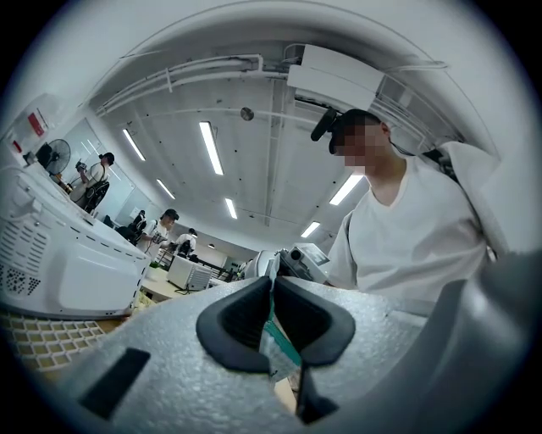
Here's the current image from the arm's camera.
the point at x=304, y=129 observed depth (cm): 209.7
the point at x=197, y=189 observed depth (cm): 515.4
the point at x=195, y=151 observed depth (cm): 336.9
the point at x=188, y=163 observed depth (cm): 388.7
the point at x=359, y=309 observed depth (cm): 4.8
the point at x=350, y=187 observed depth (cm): 207.3
